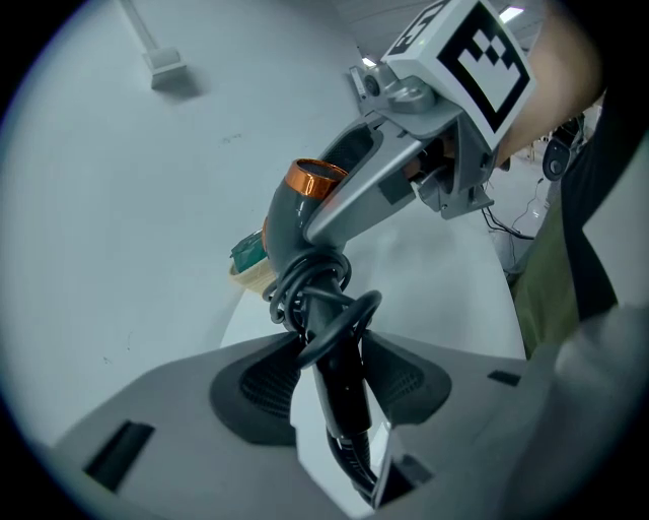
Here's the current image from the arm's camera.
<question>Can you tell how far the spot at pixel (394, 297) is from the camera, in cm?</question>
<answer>Maybe 22.9 centimetres.</answer>
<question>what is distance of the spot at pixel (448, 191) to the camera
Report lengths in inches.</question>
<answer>Its depth is about 3.6 inches.</answer>
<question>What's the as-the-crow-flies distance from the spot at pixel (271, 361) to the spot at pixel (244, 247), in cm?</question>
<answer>About 28.6 centimetres, straight-line.</answer>
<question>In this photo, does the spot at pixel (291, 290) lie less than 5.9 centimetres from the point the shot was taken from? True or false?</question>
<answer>False.</answer>
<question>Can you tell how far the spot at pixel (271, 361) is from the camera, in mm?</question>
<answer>Maybe 60 millimetres.</answer>
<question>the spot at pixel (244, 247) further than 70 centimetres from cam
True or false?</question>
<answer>False.</answer>
